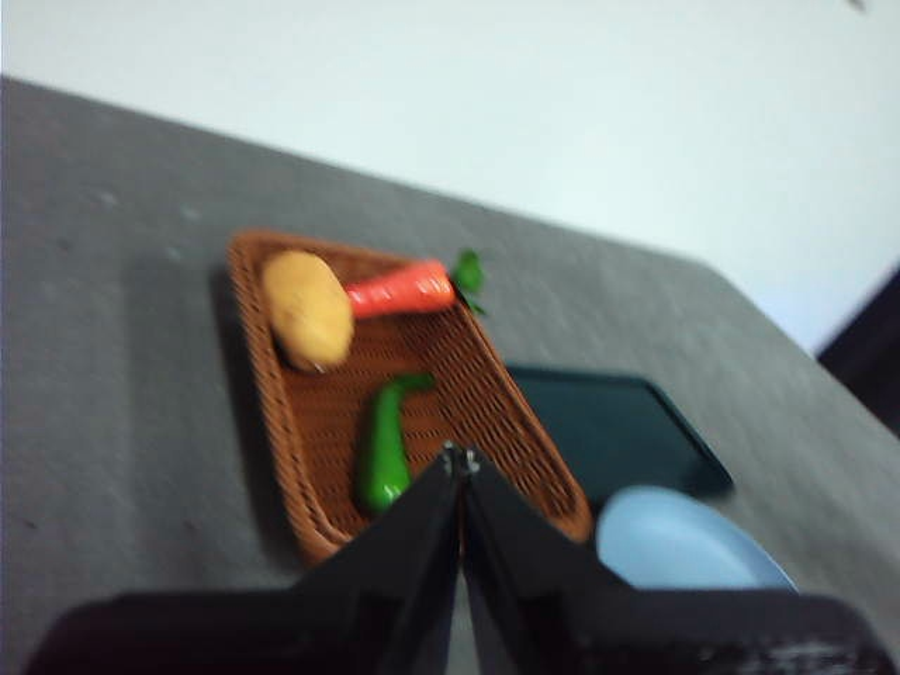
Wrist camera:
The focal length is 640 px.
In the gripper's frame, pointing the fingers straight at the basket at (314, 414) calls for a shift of 0.098 m to the left and 0.126 m down.
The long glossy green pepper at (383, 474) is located 0.253 m from the end effector's fingertips.
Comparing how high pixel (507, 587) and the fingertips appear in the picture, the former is lower.
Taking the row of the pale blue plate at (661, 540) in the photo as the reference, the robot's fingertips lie above it.
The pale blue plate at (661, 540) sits 0.431 m from the gripper's fingertips.
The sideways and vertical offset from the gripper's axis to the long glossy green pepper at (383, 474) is 0.046 m to the left and 0.135 m down.
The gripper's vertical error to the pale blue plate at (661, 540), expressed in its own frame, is 0.257 m down.
